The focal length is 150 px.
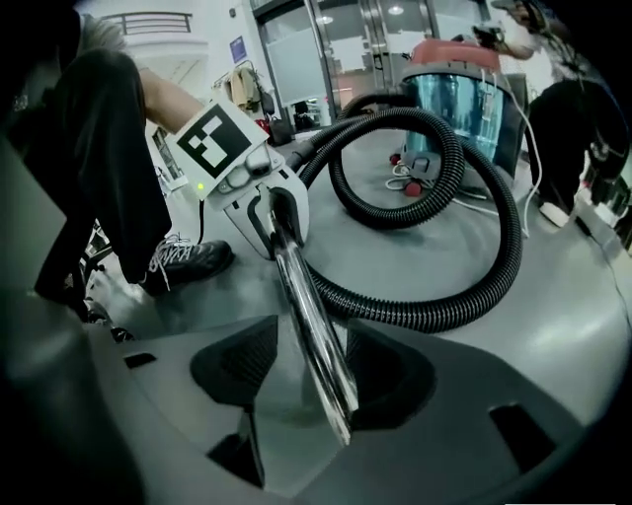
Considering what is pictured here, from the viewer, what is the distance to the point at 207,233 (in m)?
0.428

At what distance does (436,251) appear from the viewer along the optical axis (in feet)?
0.729

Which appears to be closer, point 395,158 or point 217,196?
point 217,196

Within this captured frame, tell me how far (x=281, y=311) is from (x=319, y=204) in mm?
296

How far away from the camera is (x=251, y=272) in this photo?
0.273m

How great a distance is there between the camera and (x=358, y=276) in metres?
0.224

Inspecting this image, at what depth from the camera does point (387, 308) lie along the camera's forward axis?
16.0 cm

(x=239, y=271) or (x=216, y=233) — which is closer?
(x=239, y=271)

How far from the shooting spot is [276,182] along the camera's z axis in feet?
0.603

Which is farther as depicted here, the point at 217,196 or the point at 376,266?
the point at 376,266

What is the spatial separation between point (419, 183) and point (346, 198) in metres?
0.217

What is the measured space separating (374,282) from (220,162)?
25.6 cm

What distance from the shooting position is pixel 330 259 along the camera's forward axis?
0.849 ft

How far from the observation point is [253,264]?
28.6 cm

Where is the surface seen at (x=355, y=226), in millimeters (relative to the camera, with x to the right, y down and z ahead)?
(93, -45, 308)

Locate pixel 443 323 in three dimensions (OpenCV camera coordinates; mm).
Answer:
(156, 90, 131)

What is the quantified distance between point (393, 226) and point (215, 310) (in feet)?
1.179
